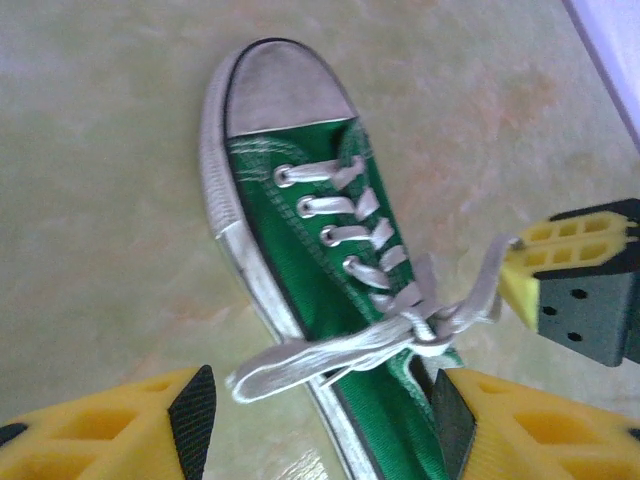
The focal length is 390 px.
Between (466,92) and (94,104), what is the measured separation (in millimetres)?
286

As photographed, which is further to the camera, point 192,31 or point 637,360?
point 192,31

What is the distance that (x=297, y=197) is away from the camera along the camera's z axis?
17.9 centimetres

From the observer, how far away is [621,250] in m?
0.16

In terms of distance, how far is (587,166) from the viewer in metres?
0.42

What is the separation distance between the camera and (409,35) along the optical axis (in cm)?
31.4

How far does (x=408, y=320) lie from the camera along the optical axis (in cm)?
15.2

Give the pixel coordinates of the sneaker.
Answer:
[300,220]

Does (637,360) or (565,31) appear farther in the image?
(565,31)

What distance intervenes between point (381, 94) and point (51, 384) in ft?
0.82

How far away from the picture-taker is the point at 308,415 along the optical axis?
18.7cm

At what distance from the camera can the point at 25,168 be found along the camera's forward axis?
6.03 inches

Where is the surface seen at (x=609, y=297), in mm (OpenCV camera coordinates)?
(116, 23, 156)

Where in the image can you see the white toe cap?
[285,90]

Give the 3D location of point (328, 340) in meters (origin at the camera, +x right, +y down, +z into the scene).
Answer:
(0.003, 0.039, 0.153)

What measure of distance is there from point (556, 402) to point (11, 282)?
0.563 feet

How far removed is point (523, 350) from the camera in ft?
0.93

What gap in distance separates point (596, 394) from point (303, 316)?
0.29m

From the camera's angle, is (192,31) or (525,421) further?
(192,31)
